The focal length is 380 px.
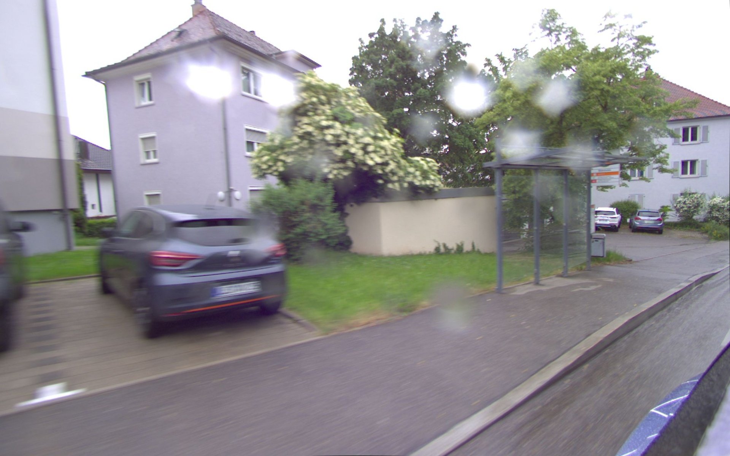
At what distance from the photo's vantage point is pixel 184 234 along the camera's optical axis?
4.13 metres

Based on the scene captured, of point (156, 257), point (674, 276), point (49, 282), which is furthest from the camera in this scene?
point (674, 276)

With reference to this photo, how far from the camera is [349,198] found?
1145 cm

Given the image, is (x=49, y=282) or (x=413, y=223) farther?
(x=413, y=223)

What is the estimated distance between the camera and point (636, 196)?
3380 centimetres

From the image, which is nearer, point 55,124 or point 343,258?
point 343,258

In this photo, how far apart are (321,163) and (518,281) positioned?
17.1 ft

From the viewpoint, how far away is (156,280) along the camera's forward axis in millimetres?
3916

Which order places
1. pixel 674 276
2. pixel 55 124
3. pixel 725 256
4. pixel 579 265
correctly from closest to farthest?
pixel 674 276
pixel 579 265
pixel 55 124
pixel 725 256

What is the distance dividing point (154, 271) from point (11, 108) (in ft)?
32.8

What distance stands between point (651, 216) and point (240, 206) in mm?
30254

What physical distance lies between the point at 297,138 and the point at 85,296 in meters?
5.46

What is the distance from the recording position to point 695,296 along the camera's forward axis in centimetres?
763

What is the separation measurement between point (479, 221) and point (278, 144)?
7.16 meters

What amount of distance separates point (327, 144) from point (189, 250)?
18.6ft

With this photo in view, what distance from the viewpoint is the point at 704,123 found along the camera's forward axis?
3150 cm

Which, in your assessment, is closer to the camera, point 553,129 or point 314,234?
point 314,234

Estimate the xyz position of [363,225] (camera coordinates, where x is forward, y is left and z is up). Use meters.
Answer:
(11.00, -0.10, -0.04)

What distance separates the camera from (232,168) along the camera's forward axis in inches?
663

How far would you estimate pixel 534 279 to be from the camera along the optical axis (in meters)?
8.08

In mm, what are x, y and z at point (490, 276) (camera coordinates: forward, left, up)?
(7486, -2580, -1005)

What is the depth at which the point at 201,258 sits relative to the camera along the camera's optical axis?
4116mm

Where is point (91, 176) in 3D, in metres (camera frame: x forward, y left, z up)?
(33.60, 23.91, 4.00)
